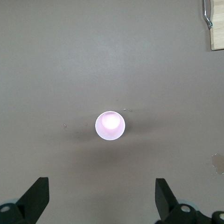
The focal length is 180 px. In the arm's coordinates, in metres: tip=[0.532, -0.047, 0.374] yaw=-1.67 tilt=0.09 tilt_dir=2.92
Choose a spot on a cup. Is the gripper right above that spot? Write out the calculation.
Cup: at (110, 125)
Where the gripper would land: (112, 113)
Gap right in the image ≈ -0.007 m
Gap up in the image ≈ -0.039 m
Image right, in the arm's axes = (cos(yaw), sin(yaw)) = (cos(-1.67), sin(-1.67)) = (-0.099, -0.995)
Image up, in the arm's axes = (-sin(yaw), cos(yaw)) = (0.995, -0.099)
Move = gap right × image right + gap up × image up = -0.007 × (-0.099, -0.995) + (-0.039) × (0.995, -0.099) = (-0.038, 0.011) m
New position = tip + move = (0.532, -0.047) + (-0.038, 0.011) = (0.494, -0.036) m
Length of the move = √((-0.038)² + 0.011²) = 0.040 m
Lined up (within 0.02 m)? 0.040 ≥ 0.02, so no
